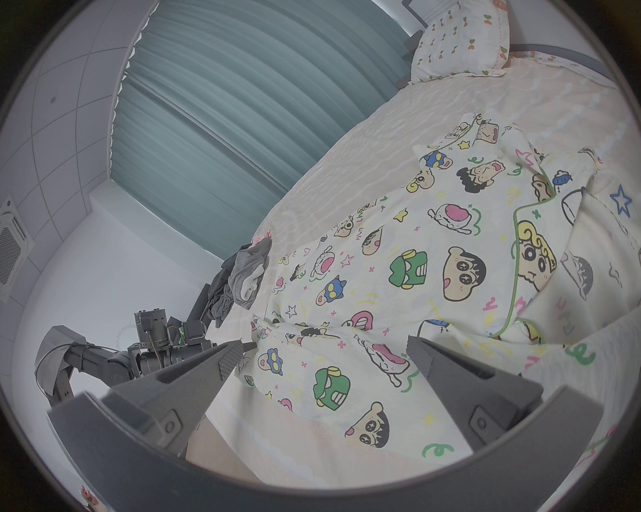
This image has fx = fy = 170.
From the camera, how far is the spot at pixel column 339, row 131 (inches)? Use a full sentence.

The range from the camera to the spot at pixel column 339, row 131 is 47.7 inches.

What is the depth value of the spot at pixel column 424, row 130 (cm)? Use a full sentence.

The distance from the camera to the spot at pixel column 424, row 130 is 30.1 centimeters.

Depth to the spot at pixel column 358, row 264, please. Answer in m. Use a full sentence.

The distance between the lens and the spot at pixel column 358, row 264 is 0.245 meters.

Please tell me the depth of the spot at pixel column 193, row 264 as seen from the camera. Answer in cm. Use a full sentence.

The spot at pixel column 193, row 264 is at a depth of 214.4 centimeters.

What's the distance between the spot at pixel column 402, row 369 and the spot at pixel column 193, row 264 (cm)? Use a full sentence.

A string stretched from the spot at pixel column 402, row 369 to the spot at pixel column 193, row 264 would measure 276.9 centimeters.

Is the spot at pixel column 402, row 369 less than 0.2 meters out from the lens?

yes

